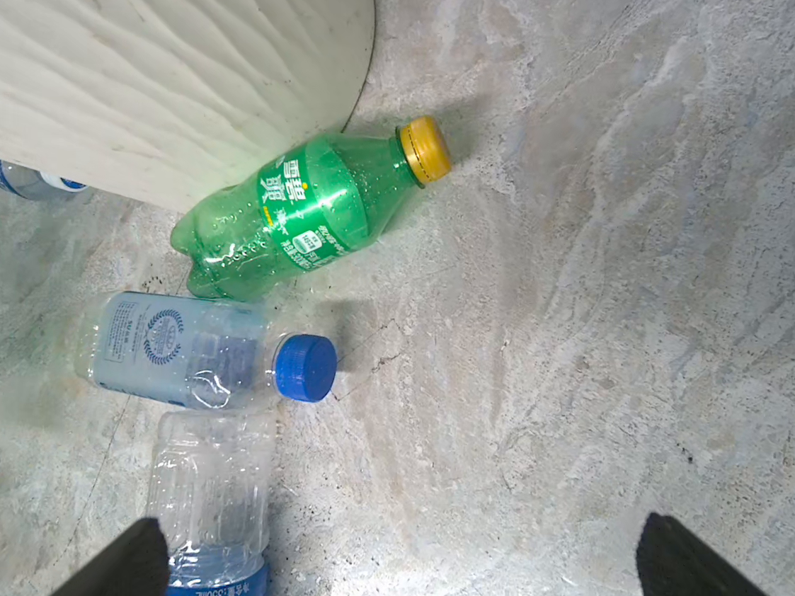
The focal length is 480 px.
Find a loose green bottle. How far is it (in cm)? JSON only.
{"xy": [304, 206], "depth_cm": 23.4}
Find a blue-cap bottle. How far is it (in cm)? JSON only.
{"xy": [187, 350], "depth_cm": 25.1}
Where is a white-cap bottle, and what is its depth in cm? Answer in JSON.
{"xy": [209, 516], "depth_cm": 23.0}
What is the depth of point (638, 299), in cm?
22.1
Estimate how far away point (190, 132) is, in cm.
23.3
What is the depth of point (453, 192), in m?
0.27
